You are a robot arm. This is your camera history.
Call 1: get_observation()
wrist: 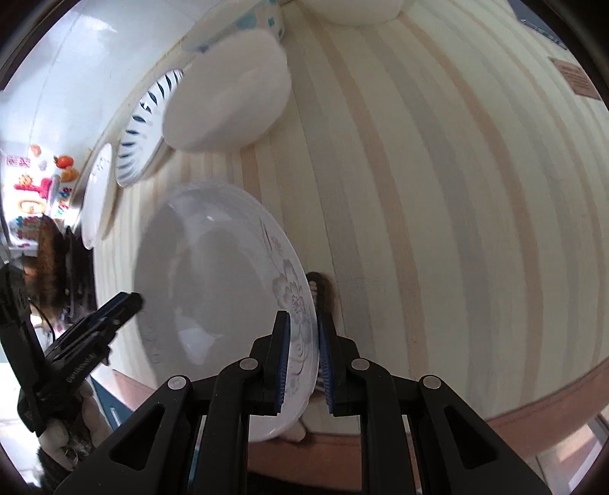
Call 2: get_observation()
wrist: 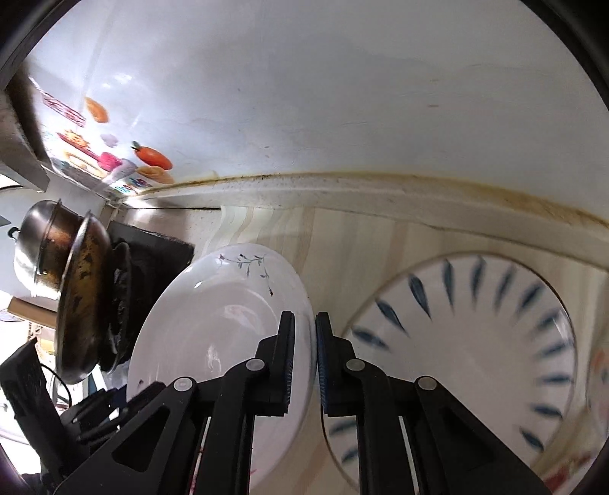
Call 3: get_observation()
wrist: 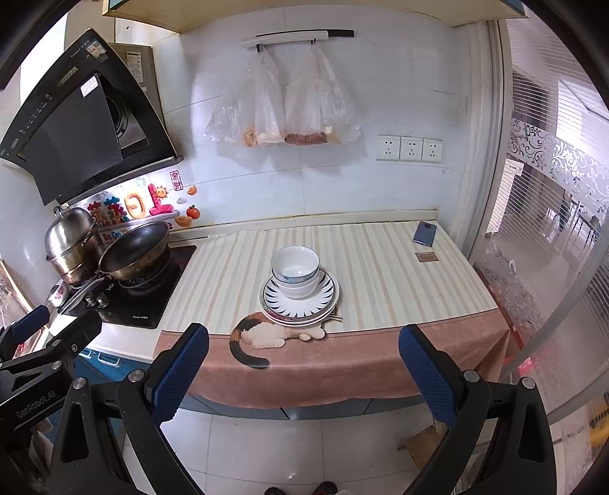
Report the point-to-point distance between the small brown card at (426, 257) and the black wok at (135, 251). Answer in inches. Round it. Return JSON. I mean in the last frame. {"result_in": 40}
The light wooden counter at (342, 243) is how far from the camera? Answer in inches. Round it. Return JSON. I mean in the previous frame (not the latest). {"result_in": 7}
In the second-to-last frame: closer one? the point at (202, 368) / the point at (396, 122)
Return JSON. {"result": "point at (396, 122)"}
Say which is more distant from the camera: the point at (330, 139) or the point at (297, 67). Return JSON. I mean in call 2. {"result": "point at (330, 139)"}
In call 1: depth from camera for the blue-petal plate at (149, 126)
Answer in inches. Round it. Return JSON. {"result_in": 10}
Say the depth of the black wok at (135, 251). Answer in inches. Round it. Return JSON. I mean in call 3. {"result_in": 28}
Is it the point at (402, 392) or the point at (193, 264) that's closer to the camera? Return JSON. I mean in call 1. {"result": "point at (402, 392)"}
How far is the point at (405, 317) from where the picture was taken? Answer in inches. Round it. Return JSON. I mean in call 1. {"result_in": 5}
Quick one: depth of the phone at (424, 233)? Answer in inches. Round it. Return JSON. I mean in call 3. {"result_in": 30}
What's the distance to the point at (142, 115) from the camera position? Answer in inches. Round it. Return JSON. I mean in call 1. {"result_in": 10}
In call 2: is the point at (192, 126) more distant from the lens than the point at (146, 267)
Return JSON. {"result": false}
